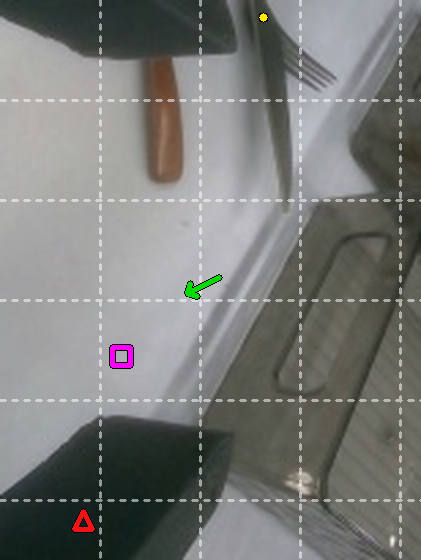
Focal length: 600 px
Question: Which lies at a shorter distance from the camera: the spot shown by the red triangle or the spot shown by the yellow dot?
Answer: The spot shown by the red triangle, it seems.

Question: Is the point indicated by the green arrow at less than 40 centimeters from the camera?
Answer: yes

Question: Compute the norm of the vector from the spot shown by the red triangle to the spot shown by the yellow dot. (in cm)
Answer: Around 26.1 centimeters.

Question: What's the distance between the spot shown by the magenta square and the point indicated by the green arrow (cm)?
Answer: Around 4.1 centimeters, point to point.

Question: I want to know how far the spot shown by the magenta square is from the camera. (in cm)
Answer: Estimated at 25.2 centimeters.

